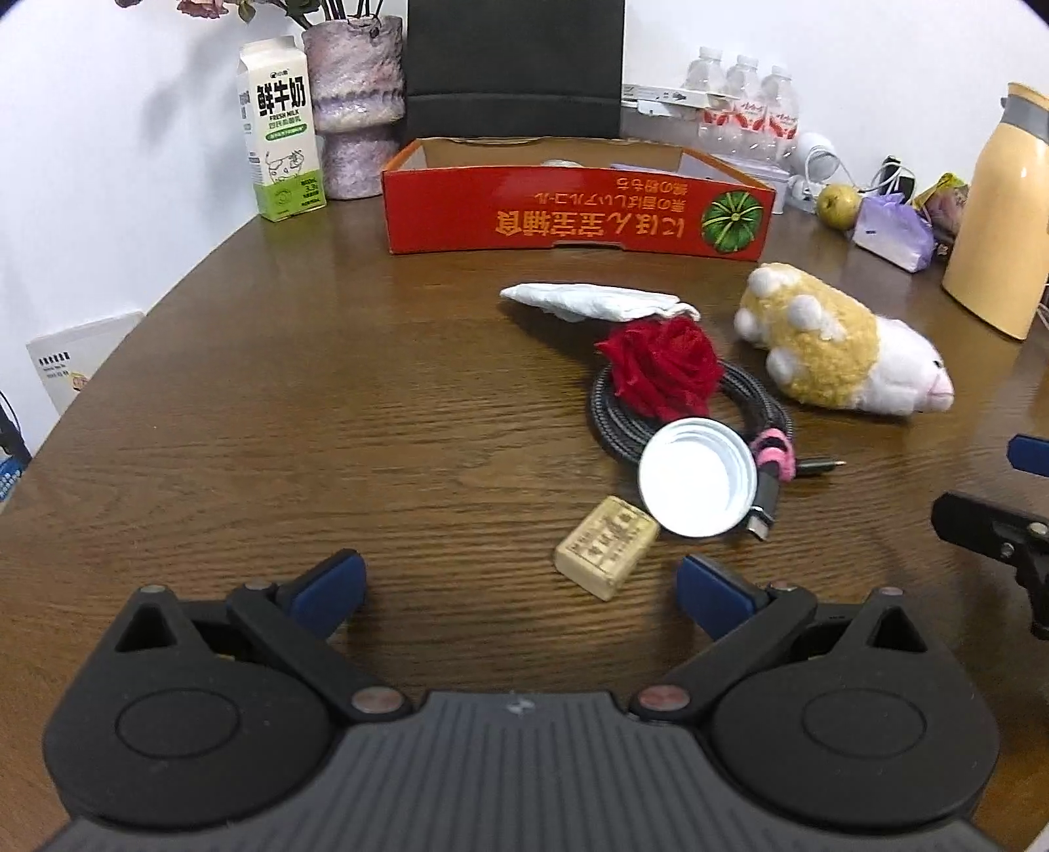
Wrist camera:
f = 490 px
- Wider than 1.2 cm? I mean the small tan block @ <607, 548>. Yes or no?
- yes
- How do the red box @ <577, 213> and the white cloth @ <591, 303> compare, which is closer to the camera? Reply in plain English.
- the white cloth
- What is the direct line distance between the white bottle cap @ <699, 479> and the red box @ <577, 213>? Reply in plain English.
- Close to 27.0 cm.
